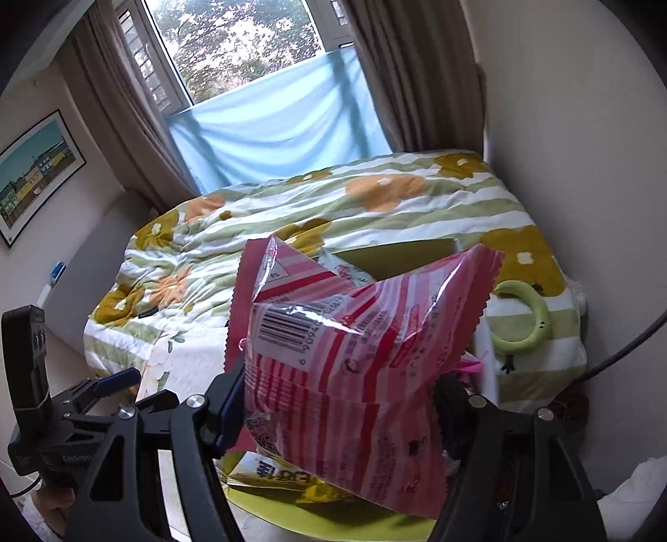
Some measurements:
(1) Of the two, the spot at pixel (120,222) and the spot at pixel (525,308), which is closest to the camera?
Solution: spot at pixel (525,308)
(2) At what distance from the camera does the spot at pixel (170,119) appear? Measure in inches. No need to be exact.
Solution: 45
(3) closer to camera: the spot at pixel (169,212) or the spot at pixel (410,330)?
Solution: spot at pixel (410,330)
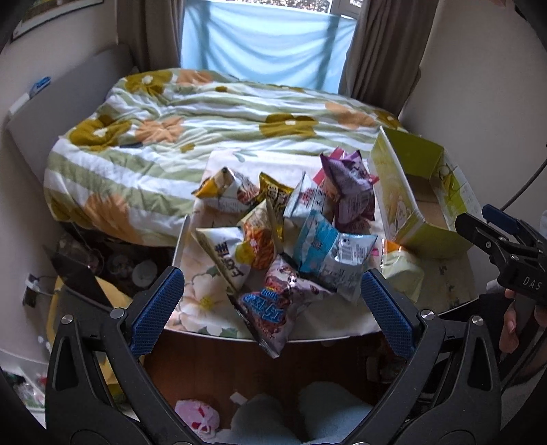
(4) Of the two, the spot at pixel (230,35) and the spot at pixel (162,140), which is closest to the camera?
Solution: spot at pixel (162,140)
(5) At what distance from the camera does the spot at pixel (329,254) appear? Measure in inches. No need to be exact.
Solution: 12
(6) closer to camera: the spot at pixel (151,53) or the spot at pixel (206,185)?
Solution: spot at pixel (206,185)
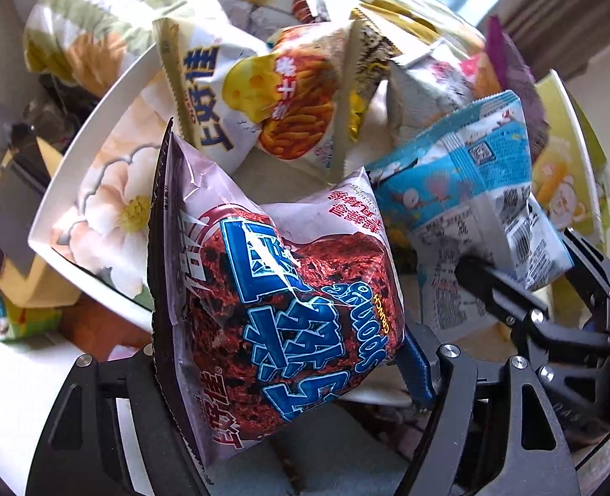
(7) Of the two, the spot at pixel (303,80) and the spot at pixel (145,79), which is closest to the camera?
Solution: spot at pixel (303,80)
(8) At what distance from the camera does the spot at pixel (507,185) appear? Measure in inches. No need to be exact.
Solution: 4
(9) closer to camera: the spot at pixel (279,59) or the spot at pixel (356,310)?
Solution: spot at pixel (356,310)
